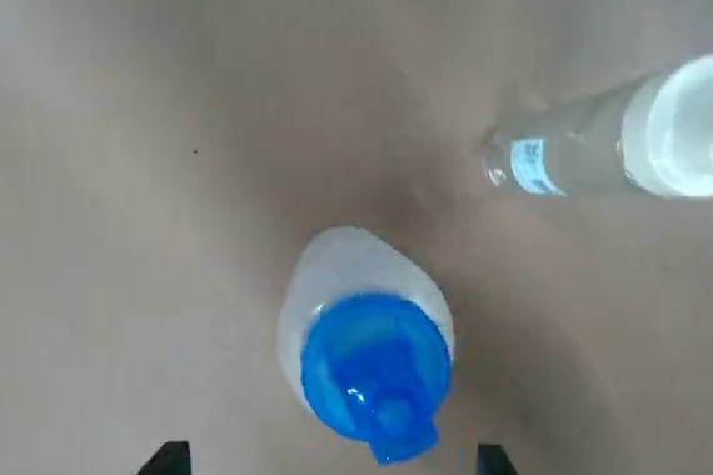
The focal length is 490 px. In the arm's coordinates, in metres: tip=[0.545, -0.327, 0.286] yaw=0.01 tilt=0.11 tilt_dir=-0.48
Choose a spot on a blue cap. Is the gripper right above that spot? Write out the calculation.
Blue cap: at (375, 355)
Spot straight below the gripper: (333, 406)
Error right in the picture ≈ 0.016 m
Error up in the picture ≈ 0.020 m
Picture right, in the arm's axes = (cos(yaw), sin(yaw)) = (cos(0.01), sin(0.01)) = (1.000, 0.010)
Picture up, in the arm's axes = (-sin(yaw), cos(yaw)) = (-0.010, 1.000)
Move = error right × picture right + error up × picture up = 0.016 × (1.000, 0.010) + 0.020 × (-0.010, 1.000) = (0.016, 0.020) m
Target = tip + move = (0.545, -0.327) + (0.016, 0.020) = (0.561, -0.307) m
Distance to move = √(0.016² + 0.020²) = 0.026 m
Lined up (within 0.02 m)? 0.026 ≥ 0.02, so no
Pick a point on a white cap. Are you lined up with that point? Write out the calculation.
White cap: at (692, 119)
Spot straight below the gripper: (333, 406)
Error right in the picture ≈ 0.149 m
Error up in the picture ≈ 0.112 m
Picture right, in the arm's axes = (cos(yaw), sin(yaw)) = (cos(0.01), sin(0.01)) = (1.000, 0.010)
Picture up, in the arm's axes = (-sin(yaw), cos(yaw)) = (-0.010, 1.000)
Move = error right × picture right + error up × picture up = 0.149 × (1.000, 0.010) + 0.112 × (-0.010, 1.000) = (0.148, 0.113) m
Target = tip + move = (0.545, -0.327) + (0.148, 0.113) = (0.693, -0.214) m
Distance to move = √(0.148² + 0.113²) = 0.186 m
Lined up (within 0.02 m)? 0.186 ≥ 0.02, so no
